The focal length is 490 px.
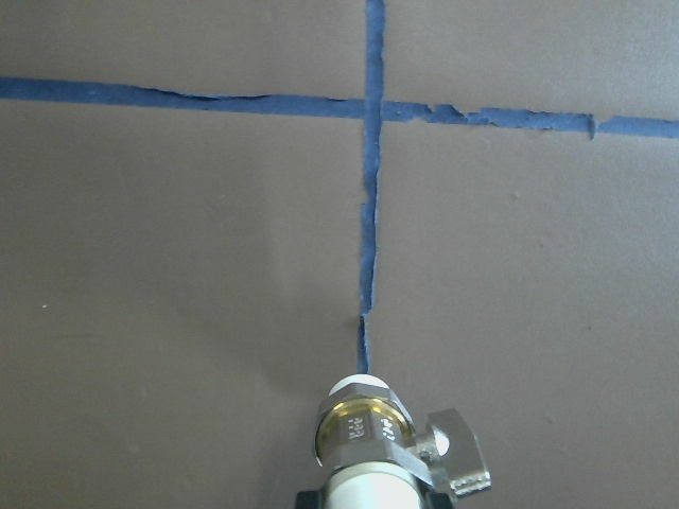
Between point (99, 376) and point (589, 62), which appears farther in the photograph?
point (589, 62)

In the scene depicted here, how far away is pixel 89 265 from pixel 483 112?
21.5 cm

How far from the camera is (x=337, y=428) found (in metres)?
0.19

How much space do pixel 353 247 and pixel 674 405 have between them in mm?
218

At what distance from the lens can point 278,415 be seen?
0.834 feet

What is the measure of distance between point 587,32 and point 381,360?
21.4 cm

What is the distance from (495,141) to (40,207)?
0.758ft

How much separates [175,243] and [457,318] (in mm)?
152

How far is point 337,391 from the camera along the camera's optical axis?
211 millimetres

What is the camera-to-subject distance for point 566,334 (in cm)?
28.0

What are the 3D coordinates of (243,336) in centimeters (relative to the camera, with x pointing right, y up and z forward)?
(-4.9, -4.0, 24.9)

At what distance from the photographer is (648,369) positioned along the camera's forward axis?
0.29 m

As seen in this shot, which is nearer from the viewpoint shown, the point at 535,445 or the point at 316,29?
the point at 316,29

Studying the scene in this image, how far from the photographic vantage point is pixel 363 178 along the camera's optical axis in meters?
0.26

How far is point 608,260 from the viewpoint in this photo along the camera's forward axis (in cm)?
28.2

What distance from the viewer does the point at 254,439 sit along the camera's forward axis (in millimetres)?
253

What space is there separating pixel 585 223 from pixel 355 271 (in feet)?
0.44

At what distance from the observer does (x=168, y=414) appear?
0.804ft

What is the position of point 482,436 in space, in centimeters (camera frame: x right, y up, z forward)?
(7.9, -9.9, 27.4)

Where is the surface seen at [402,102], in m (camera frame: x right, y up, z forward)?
(0.033, 0.081, 0.258)

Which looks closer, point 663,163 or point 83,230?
point 83,230
